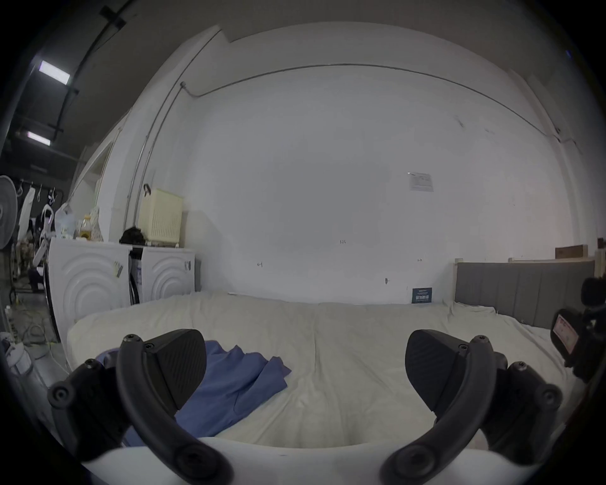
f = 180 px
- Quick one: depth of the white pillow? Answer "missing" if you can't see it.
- missing
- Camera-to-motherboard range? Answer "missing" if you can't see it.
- missing
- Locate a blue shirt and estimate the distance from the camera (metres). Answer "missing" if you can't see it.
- (230, 386), 0.31 metres
